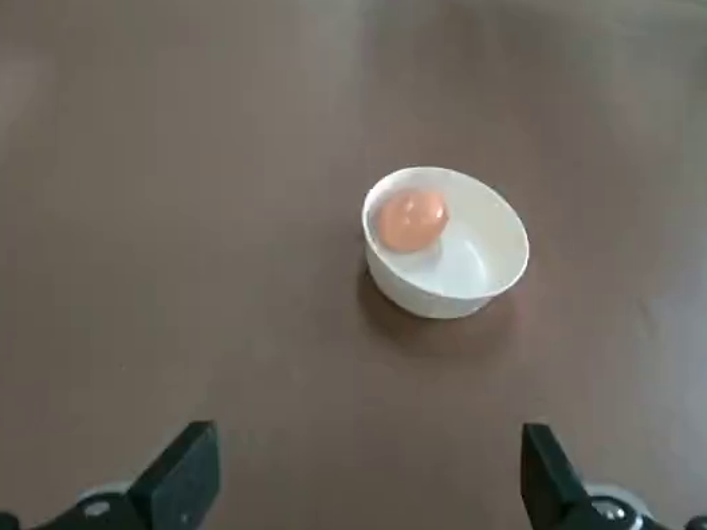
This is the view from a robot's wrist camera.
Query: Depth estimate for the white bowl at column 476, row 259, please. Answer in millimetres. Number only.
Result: 399
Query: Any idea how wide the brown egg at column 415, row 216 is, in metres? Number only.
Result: 0.050
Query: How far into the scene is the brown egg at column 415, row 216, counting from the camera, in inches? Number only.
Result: 14.7
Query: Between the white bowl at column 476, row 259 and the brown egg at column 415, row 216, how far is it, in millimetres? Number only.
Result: 62
